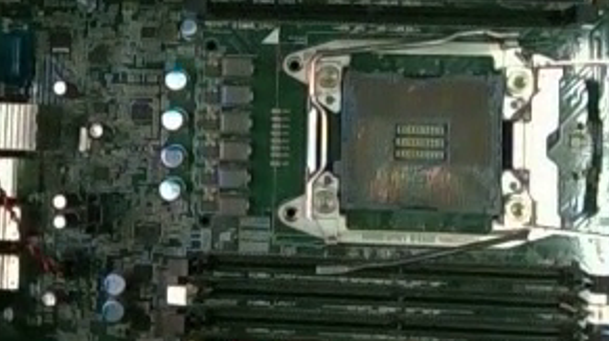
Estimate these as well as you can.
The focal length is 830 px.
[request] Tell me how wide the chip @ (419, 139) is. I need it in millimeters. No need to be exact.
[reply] 59 mm
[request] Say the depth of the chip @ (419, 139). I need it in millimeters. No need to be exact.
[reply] 305 mm
